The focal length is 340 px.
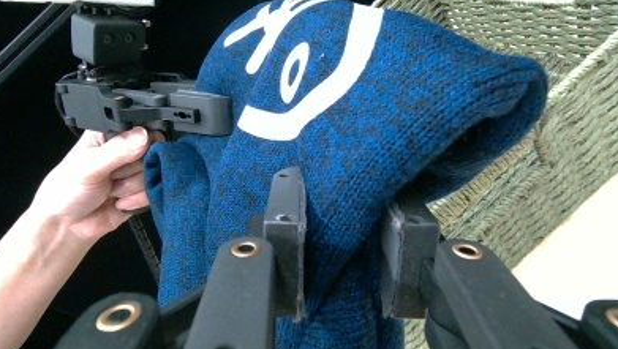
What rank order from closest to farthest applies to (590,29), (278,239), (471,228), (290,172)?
(278,239) < (290,172) < (471,228) < (590,29)

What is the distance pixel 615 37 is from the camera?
20.2 cm

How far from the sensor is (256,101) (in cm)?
12.8

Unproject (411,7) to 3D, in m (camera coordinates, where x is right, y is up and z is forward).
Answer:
(0.126, 0.205, 0.418)

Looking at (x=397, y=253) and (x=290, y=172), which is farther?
(x=290, y=172)

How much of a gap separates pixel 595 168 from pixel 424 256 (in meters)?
0.252

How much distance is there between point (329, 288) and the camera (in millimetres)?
84

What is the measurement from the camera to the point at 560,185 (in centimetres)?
24.1

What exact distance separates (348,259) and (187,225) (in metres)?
0.107

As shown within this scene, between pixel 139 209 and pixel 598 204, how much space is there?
0.346 metres

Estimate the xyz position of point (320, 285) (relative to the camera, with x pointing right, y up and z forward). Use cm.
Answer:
(0.3, -2.7, 8.3)

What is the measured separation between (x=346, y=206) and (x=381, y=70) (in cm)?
3.3

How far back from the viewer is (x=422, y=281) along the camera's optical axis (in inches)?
2.83

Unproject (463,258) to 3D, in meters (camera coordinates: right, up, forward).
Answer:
(0.029, -0.016, 0.066)

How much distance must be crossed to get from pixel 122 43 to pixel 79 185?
106 millimetres

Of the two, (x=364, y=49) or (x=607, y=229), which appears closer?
(x=364, y=49)

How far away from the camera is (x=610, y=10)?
10.87 inches

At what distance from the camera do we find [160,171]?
0.665 feet

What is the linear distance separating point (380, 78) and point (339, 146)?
0.061 feet

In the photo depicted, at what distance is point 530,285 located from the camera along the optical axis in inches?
10.08

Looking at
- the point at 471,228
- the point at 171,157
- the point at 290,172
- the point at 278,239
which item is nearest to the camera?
the point at 278,239

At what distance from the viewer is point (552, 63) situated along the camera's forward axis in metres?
0.350

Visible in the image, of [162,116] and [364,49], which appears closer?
[364,49]
